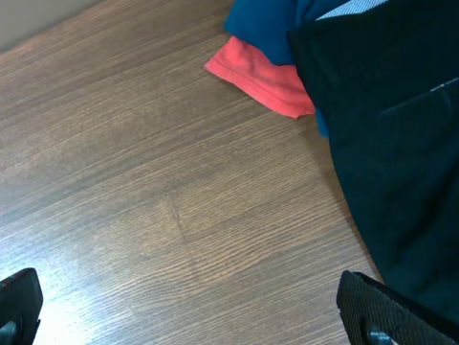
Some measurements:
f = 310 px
| distance, fingertips to the black garment near (402, 62) | 30 centimeters |
| the red garment near (270, 81) position wrt fingertips | Right: 8 centimeters, up: 2 centimeters and forward: 29 centimeters |
| the dark cloth near (261, 20) vertical displacement from end effector boresight, wrist camera | Up: 8 centimeters |
| the dark cloth near (261, 20) lateral offset from jaws | Right: 7 centimeters |
